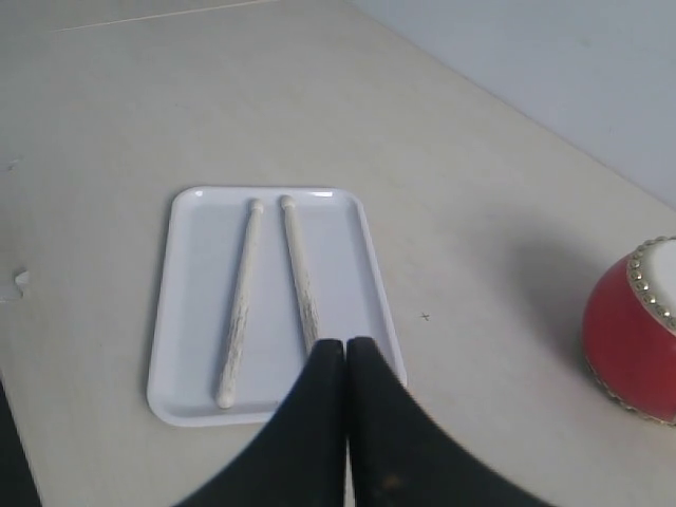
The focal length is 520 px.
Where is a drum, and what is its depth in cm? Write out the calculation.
Location: (635, 334)
Opposite edges: (628, 254), (628, 409)
Size in the image = 409 − 254 = 155 px
True size ≈ 12.2 cm
Depth = focal length × true size ÷ size in the image = 520 × 12.2 ÷ 155 = 40.9 cm
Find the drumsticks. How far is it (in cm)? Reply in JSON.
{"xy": [239, 300], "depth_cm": 45.2}
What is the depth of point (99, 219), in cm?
50.4
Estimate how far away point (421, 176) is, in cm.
61.9
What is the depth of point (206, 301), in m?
0.449
